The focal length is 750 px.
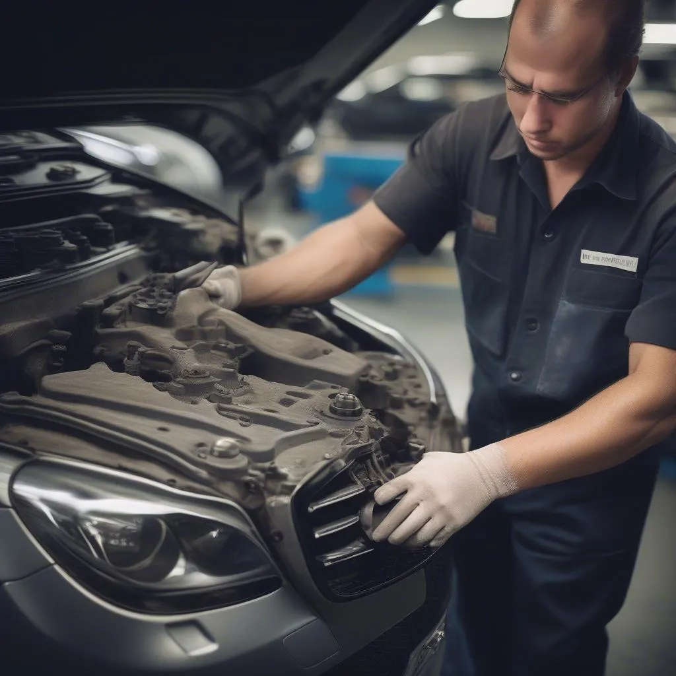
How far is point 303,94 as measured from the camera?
186 cm

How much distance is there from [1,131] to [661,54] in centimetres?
446

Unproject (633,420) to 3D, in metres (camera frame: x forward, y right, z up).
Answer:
(1.23, 0.49, -0.14)

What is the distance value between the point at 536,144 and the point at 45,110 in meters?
0.99

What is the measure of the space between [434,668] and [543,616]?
13.0 inches

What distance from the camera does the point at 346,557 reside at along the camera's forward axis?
101cm

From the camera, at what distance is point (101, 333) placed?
4.19ft

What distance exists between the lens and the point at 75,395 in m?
1.05

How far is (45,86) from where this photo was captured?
1.51 meters

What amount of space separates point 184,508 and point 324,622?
0.25 meters

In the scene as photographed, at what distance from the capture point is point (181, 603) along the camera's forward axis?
922mm

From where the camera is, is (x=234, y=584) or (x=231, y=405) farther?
(x=231, y=405)

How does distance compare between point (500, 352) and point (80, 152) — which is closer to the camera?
point (500, 352)

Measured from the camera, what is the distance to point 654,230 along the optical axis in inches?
51.3

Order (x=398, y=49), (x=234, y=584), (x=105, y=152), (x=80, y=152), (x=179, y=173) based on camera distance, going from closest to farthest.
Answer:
(x=234, y=584) < (x=80, y=152) < (x=105, y=152) < (x=179, y=173) < (x=398, y=49)

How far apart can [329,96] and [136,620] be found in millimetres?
1374

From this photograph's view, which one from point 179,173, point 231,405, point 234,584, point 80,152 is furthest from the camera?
point 179,173

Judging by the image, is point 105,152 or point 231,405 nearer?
point 231,405

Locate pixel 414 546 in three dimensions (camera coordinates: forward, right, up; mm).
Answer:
(1116, 114, -313)

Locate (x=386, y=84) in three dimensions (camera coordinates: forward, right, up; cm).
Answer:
(609, 40, 207)

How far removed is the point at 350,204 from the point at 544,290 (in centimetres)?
294

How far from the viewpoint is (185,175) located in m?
2.79

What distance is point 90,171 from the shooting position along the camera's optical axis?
1837 mm
